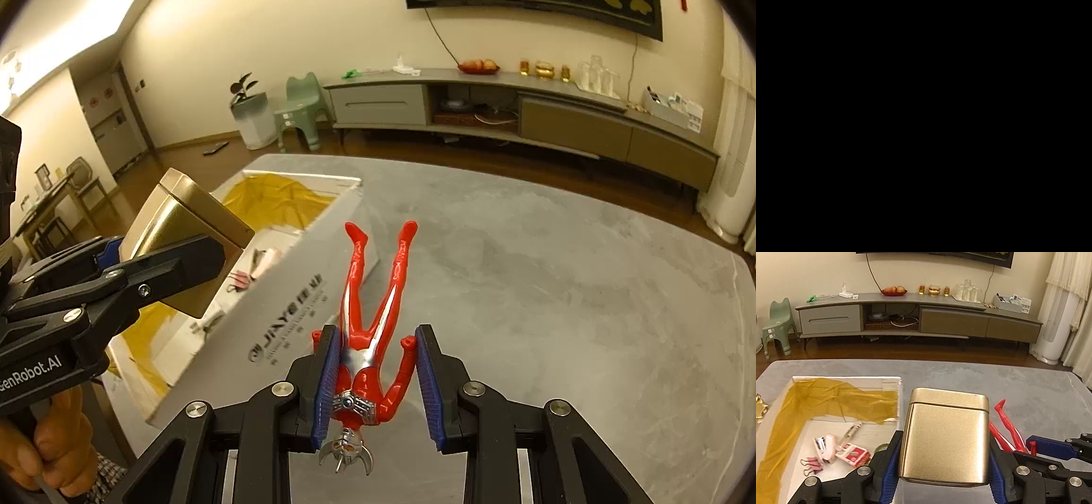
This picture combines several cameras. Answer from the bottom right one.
**Question:** For this image, determine the depth of the red-and-white packet at column 852, row 454. (in metres) Number only.
**Answer:** 0.268

**Question:** The gold tin at column 946, row 439 — depth? (in metres) Number only.
**Answer:** 0.090

**Question:** Range to the grey tabletop at column 1033, row 390? (in metres) Number only.
**Answer:** 0.545

